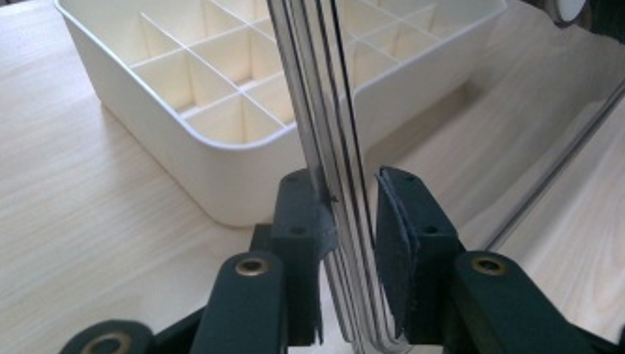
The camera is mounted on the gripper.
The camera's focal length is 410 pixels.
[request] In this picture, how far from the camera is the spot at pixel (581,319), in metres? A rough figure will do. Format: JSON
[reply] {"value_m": 0.24}
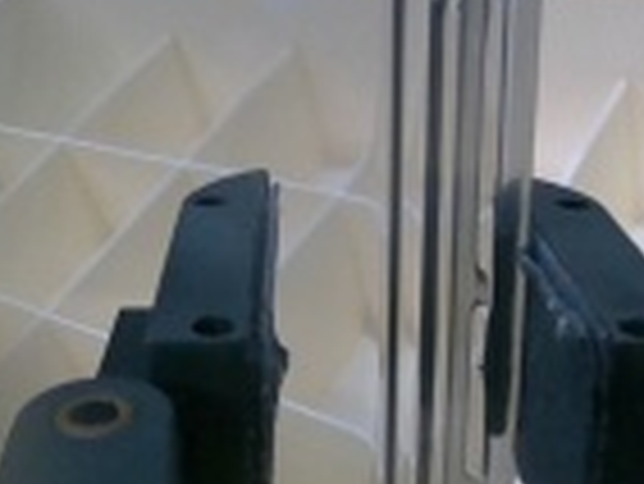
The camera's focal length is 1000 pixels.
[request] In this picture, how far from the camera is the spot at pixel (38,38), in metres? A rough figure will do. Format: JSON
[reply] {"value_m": 0.15}
